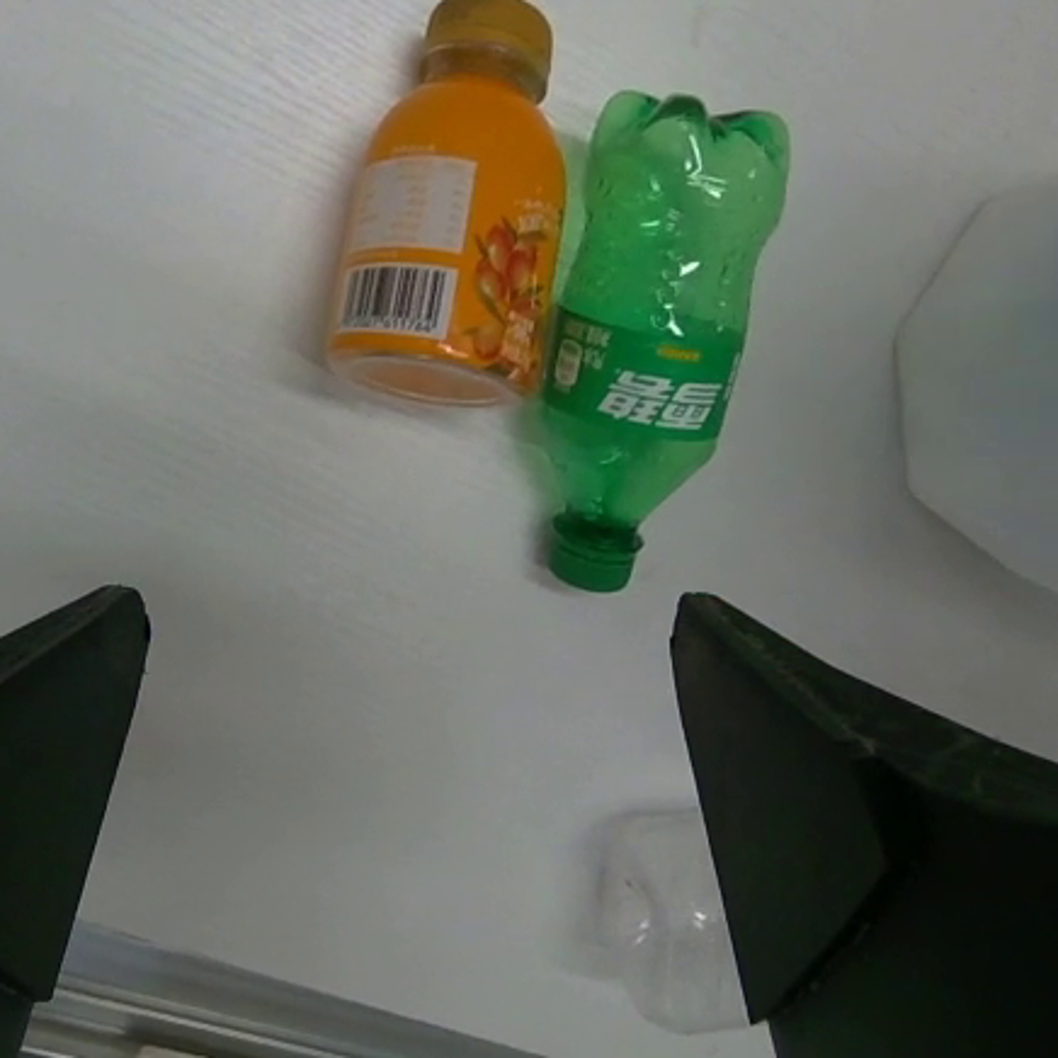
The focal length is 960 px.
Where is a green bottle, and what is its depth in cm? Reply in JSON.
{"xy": [685, 185], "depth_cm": 27.3}
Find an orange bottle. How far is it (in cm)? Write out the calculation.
Pixel: (442, 294)
Opposite edges: (356, 182), (560, 211)
Apparent size = sqrt((560 - 356)^2 + (211 - 182)^2) = 206 px
Real size: about 5.9 cm
Distance = focal length * real size / apparent size = 960 * 5.9 / 206 = 27.5 cm
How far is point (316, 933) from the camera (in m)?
0.363
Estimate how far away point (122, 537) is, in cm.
32.0
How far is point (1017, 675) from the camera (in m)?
0.404
